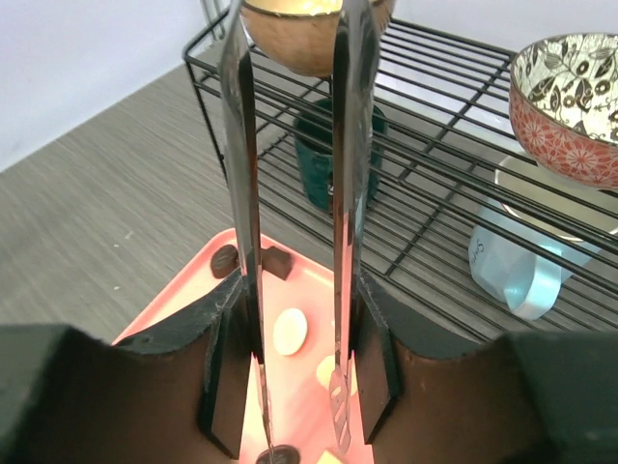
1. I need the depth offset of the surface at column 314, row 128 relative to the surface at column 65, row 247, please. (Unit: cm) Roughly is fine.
-6
